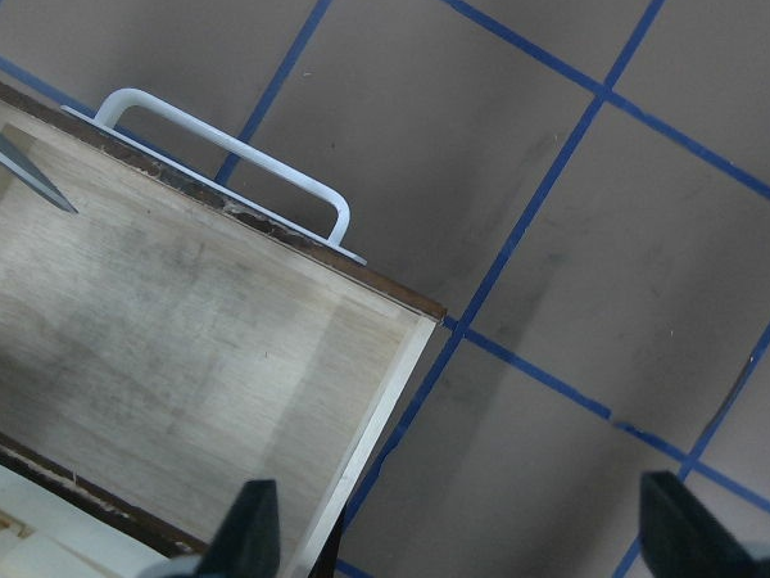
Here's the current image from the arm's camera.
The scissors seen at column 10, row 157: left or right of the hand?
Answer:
Left
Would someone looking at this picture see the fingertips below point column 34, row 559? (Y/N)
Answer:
N
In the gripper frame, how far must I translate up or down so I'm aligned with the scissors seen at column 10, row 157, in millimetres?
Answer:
Up 101 mm
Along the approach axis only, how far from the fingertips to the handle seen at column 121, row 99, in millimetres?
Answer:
213 mm
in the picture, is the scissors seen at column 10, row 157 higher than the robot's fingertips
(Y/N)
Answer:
Y
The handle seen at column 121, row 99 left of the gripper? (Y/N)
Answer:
Y
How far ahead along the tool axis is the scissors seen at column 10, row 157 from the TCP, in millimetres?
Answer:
154 mm
